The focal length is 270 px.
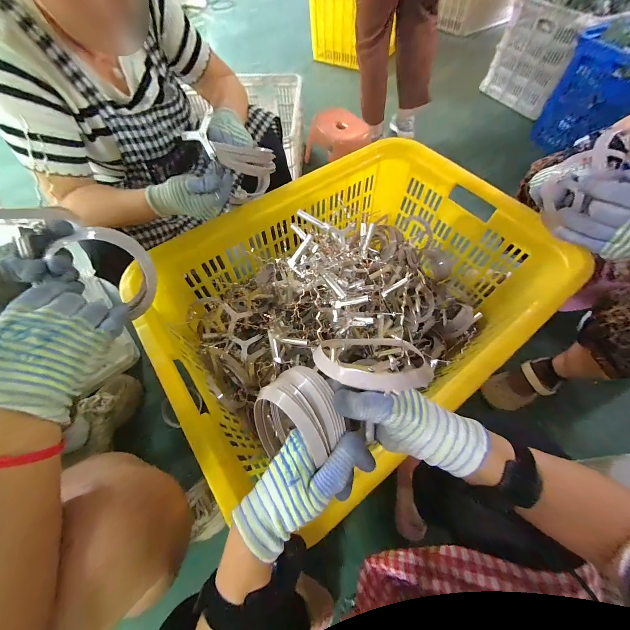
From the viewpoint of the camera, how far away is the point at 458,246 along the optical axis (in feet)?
2.620

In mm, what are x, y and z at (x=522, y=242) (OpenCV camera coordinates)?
(502, -175, 652)

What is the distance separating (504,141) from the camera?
5.911 feet

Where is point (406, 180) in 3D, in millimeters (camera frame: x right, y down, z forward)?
(276, -407, 813)

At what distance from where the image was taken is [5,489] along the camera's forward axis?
0.747ft

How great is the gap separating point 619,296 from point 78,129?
1083mm

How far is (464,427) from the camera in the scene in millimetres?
264

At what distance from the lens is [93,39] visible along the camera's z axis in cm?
44.4

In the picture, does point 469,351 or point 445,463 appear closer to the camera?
point 445,463

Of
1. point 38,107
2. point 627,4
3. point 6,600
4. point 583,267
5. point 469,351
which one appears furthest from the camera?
point 627,4

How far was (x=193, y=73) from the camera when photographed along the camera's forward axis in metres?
0.624

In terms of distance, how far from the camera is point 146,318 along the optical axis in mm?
491

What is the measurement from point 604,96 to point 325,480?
1.913 meters

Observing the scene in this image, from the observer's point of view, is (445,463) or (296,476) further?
(445,463)

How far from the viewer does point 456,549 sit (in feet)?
1.191

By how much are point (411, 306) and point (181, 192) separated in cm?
66.3

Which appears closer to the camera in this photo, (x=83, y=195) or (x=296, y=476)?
(x=296, y=476)

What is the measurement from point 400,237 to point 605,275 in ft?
1.749

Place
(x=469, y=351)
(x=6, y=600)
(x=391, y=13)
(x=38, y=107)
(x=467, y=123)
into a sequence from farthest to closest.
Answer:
(x=467, y=123) → (x=391, y=13) → (x=469, y=351) → (x=38, y=107) → (x=6, y=600)

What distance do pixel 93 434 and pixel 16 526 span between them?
0.549 m

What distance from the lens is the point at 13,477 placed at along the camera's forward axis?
0.233m

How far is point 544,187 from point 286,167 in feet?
2.153

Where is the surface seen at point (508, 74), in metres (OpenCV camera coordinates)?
(1.200, -1.489, 1.670)
